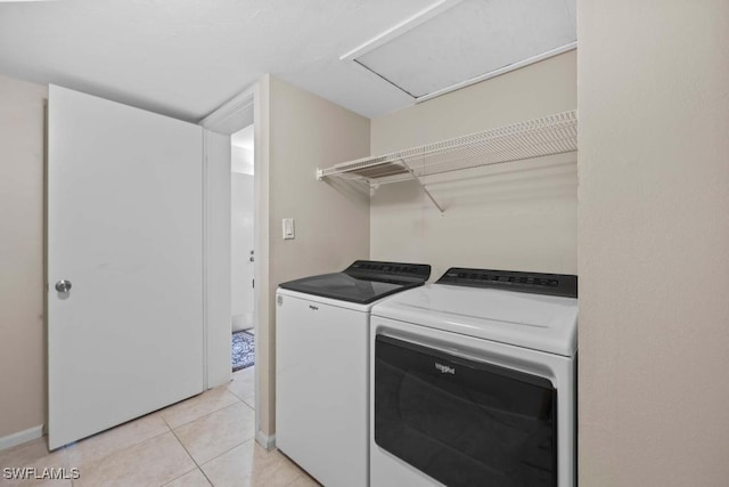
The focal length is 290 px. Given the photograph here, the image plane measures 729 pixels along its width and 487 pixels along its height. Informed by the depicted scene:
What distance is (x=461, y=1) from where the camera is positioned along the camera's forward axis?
1.12 metres

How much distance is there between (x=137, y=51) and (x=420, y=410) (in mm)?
2041

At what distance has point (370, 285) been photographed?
1.58 metres

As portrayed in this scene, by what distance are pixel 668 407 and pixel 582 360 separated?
0.51ft

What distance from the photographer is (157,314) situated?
198 cm

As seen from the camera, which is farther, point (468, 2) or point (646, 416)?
point (468, 2)

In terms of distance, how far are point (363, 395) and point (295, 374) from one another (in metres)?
0.46

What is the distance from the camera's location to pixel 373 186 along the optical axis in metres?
2.21

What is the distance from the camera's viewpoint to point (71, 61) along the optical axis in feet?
4.84

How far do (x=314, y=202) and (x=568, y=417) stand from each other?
1590 mm

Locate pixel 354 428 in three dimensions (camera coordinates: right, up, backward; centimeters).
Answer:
(-4, -78, -123)

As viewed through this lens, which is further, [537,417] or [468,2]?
[468,2]

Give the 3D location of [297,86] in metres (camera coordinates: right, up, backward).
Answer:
(-0.41, 0.98, -1.80)

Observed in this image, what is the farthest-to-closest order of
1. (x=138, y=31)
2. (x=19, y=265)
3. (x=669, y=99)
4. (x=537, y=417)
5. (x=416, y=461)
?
(x=19, y=265)
(x=138, y=31)
(x=416, y=461)
(x=537, y=417)
(x=669, y=99)

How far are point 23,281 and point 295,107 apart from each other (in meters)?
1.87

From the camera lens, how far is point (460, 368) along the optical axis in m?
0.92

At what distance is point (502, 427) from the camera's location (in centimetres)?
85

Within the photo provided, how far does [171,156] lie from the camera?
6.63 feet

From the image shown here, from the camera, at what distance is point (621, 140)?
0.65 metres

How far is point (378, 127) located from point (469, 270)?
132 cm

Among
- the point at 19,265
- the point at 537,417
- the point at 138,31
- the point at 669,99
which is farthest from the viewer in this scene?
the point at 19,265

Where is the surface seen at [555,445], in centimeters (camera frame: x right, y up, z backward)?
(51, -54, -77)

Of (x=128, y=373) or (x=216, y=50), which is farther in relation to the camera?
(x=128, y=373)
